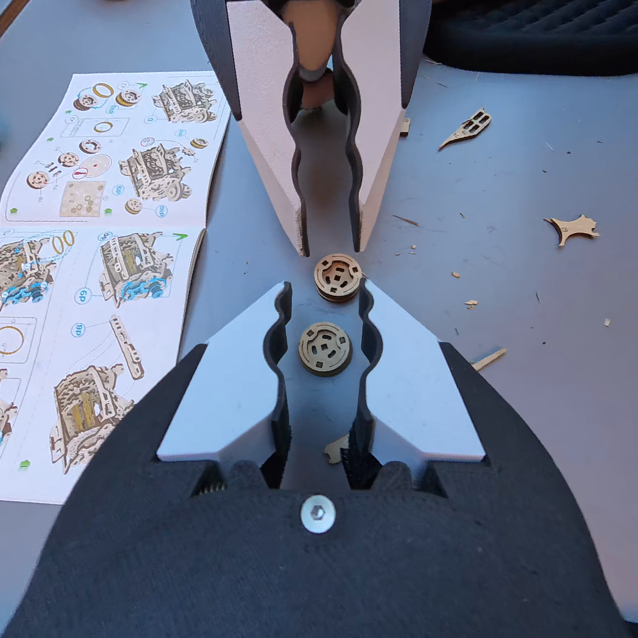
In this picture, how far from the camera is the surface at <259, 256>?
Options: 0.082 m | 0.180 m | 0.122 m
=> 0.180 m
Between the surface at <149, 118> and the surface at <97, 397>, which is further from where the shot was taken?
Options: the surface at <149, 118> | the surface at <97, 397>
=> the surface at <149, 118>
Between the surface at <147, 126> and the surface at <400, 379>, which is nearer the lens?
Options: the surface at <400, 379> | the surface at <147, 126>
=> the surface at <400, 379>
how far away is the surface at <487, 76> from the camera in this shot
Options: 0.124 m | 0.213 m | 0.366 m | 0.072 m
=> 0.213 m
